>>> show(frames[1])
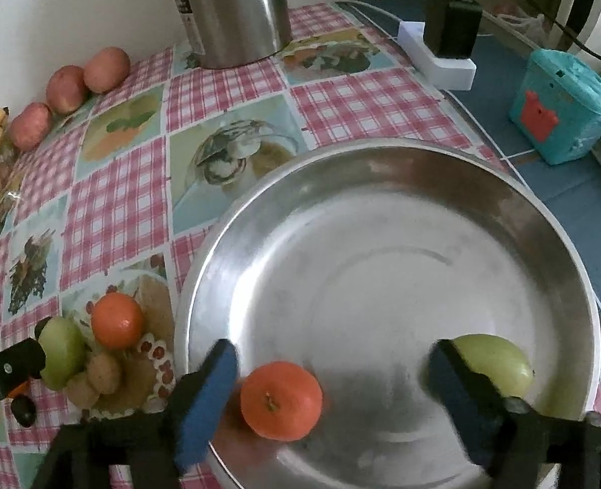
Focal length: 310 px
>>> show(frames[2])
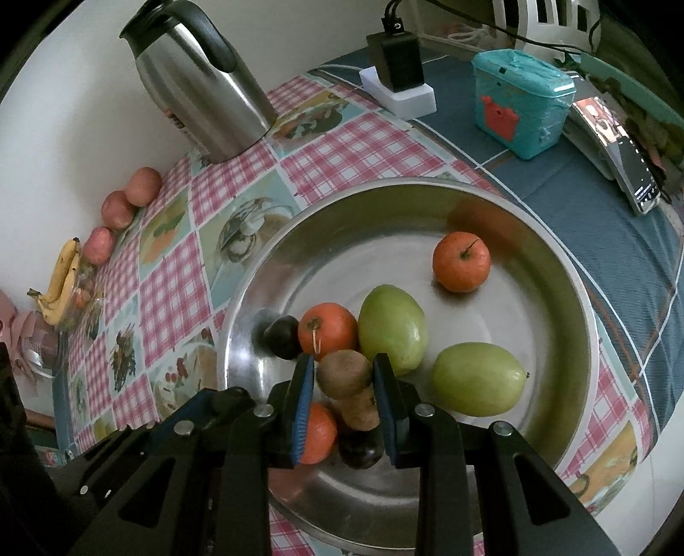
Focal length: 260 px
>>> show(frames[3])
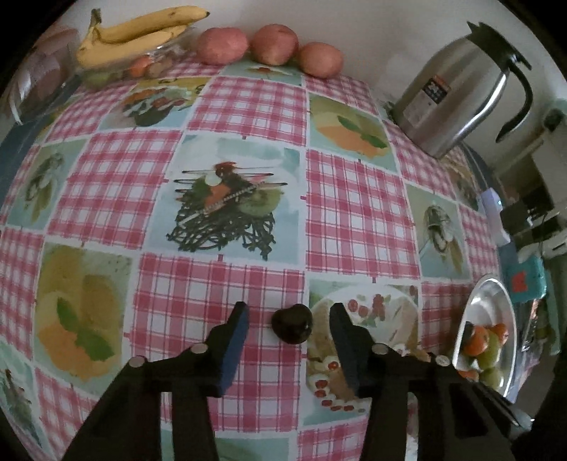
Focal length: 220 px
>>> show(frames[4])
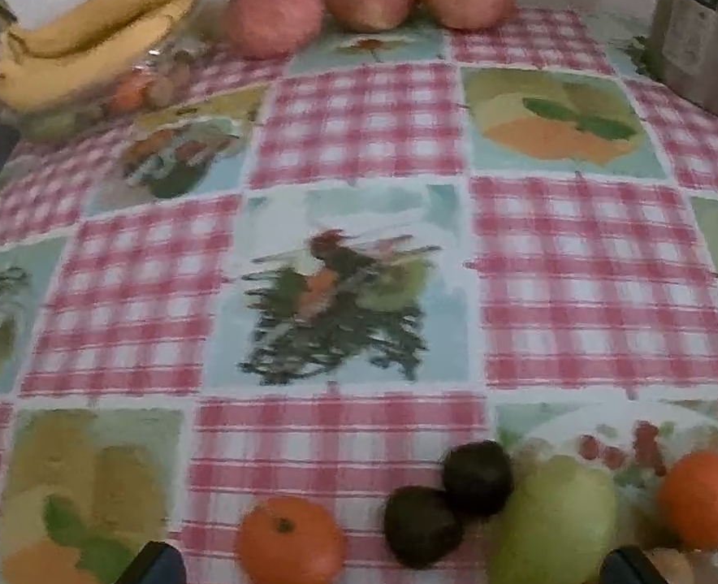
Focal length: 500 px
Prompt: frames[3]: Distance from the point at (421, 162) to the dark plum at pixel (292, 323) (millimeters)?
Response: It's about 286mm.

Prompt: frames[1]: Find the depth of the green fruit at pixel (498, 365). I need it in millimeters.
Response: About 105mm.

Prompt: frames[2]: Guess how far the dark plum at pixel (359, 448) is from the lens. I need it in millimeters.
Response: That's 124mm.

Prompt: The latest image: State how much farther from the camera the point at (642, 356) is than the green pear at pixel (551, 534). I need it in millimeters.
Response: The point at (642, 356) is farther by 61mm.

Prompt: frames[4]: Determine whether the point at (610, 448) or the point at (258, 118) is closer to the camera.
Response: That's the point at (610, 448).

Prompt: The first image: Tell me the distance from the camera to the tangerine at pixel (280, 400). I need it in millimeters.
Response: Its depth is about 121mm.

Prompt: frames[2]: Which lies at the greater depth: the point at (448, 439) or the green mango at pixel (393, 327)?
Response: That would be the green mango at pixel (393, 327).

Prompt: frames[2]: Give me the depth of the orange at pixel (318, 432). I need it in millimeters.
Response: Roughly 128mm from the viewpoint.

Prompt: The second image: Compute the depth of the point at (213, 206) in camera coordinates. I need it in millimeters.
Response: Its depth is about 269mm.

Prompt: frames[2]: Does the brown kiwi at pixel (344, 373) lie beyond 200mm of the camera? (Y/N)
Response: N

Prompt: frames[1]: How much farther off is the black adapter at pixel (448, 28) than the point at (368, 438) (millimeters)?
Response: The black adapter at pixel (448, 28) sits 66mm further back.

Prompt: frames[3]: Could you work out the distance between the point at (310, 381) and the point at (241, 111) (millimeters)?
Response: Straight line: 258mm.

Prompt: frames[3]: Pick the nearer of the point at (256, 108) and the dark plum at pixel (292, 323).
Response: The dark plum at pixel (292, 323) is nearer the lens.

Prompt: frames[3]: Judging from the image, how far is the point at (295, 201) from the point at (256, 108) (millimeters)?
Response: It's about 126mm.

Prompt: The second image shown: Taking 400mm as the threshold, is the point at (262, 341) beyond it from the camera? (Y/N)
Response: N

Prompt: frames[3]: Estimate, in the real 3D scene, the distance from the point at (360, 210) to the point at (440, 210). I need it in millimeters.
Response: 140mm or so.

